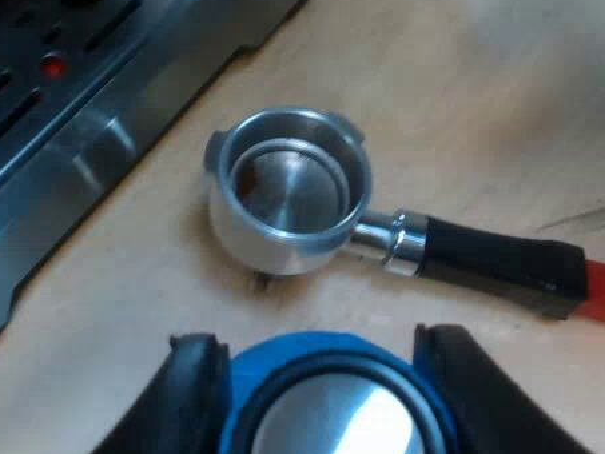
(1) Where along the depth axis is the blue tamper at (333, 441), counting from the camera in cm? Round it. Leave out the unit.
Solution: 8
(2) Please identify which of the bench at (460, 47) and the surface at (180, 99) is nearest the camera.
Solution: surface at (180, 99)
(3) What's the length of the vector from the blue tamper at (333, 441) to the surface at (19, 27) in cm? Round it. Leave out the unit.
Solution: 30
